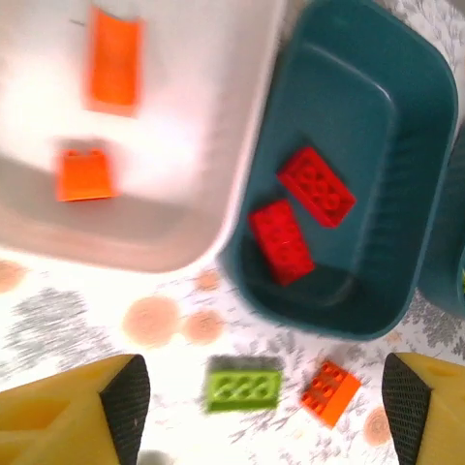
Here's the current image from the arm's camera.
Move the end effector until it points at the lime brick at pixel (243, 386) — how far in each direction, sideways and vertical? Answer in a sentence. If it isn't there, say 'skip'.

The gripper is lined up with the lime brick at pixel (243, 386) once it moves 1.4 cm left and 17.2 cm down.

